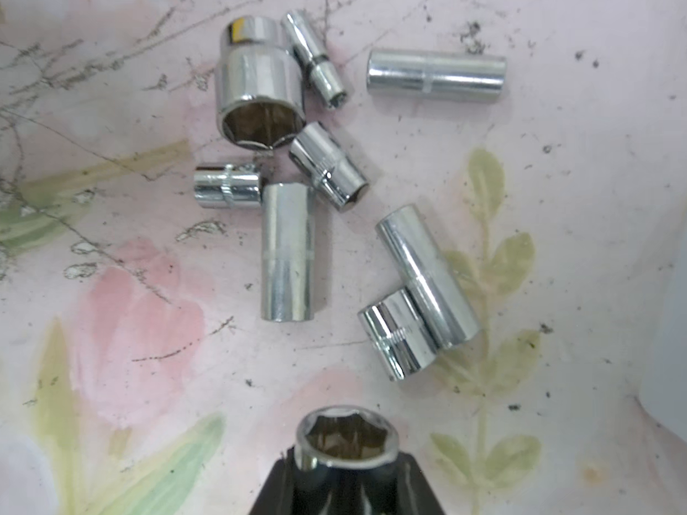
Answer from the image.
The z-distance from the camera to the chrome socket near 345,439 is 8.7 cm.
Seen from the camera, the point at 169,184 lies at a depth of 15.7 cm.
The estimated depth of the point at 330,55 from the camera is 15.2 cm.
